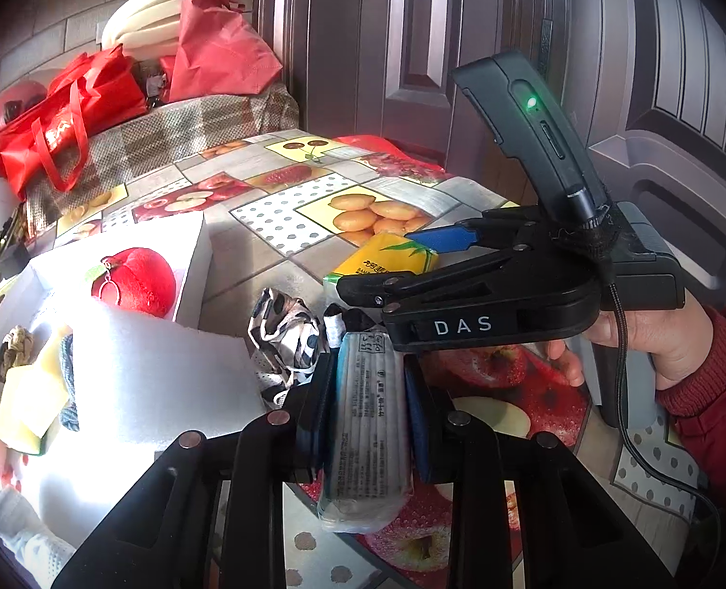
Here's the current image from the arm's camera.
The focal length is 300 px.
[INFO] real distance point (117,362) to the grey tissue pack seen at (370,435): 9.8 cm
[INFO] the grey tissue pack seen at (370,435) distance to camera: 8.5 cm
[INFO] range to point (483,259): 12.0 cm
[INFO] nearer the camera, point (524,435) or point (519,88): point (519,88)
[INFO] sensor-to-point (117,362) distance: 8.3 cm
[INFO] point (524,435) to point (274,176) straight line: 41.7 cm
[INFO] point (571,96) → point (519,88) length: 47.9 cm
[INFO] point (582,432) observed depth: 13.0 cm
